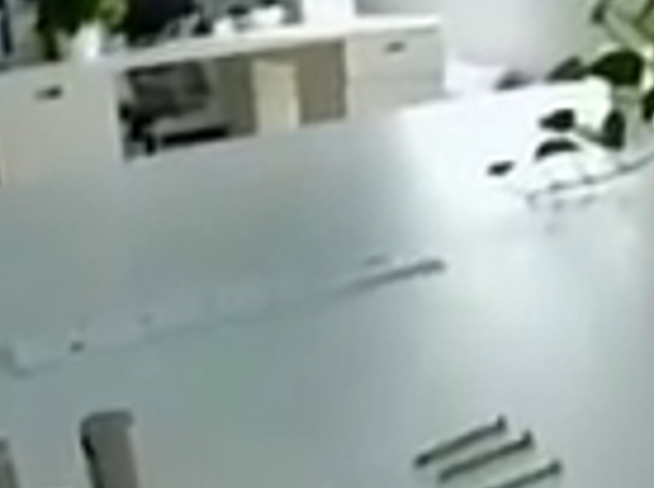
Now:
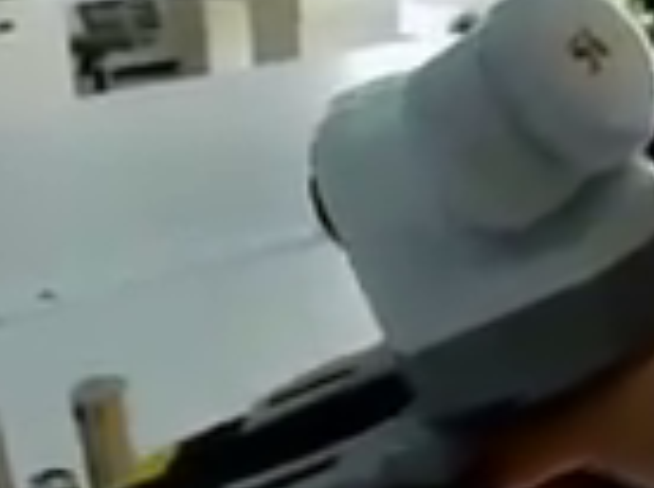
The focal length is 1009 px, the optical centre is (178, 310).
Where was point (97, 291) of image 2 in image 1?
[124, 342]
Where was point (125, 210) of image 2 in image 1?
[157, 267]
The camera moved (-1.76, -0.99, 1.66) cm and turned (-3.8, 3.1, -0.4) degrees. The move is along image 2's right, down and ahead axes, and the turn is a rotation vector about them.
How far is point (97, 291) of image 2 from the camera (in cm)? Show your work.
In image 1: (124, 342)
Lens distortion: small
Without the rotation = (124, 342) rotated by (3.8, -3.1, 0.4) degrees = (69, 274)
Parallax in x = 69 - 97 = -28 px
Pixels from centre = 69 - 178 = -109 px
Depth = (focal length * move right - pixels from centre * move ahead) / parallax = (1009 * (-1.76) - (-109) * 1.66) / (-28) = (-1775.84 - (-180.94)) / (-28) = -1594.9 / (-28) = 57.0 cm
